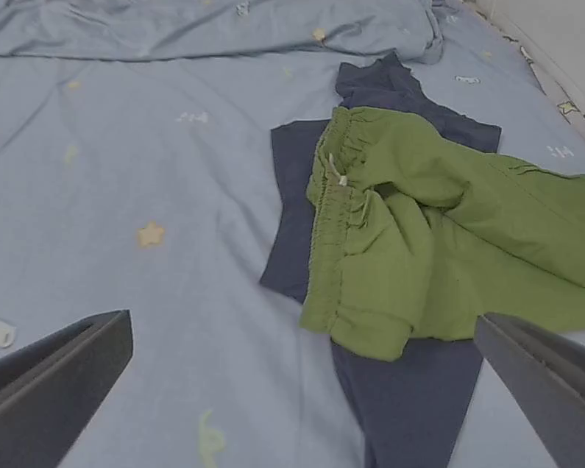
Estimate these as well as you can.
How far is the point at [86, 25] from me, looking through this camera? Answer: About 0.760 m.
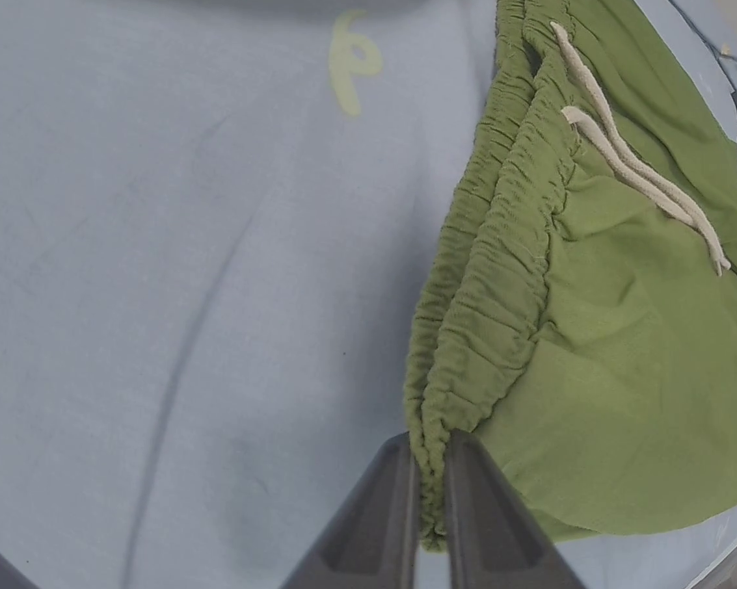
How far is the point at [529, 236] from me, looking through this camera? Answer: About 0.101 m.
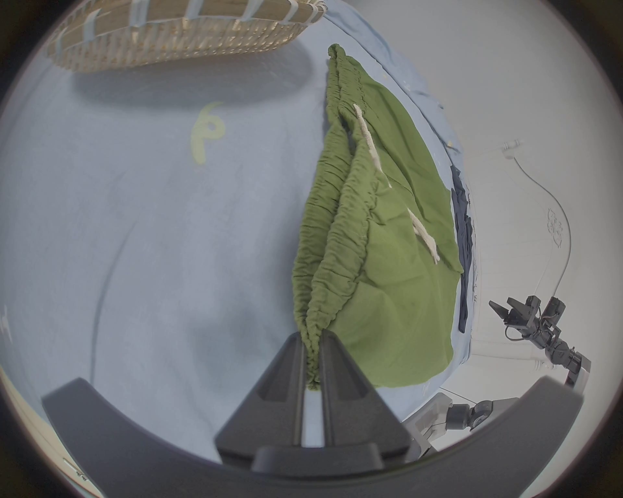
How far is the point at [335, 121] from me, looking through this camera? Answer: About 0.133 m.
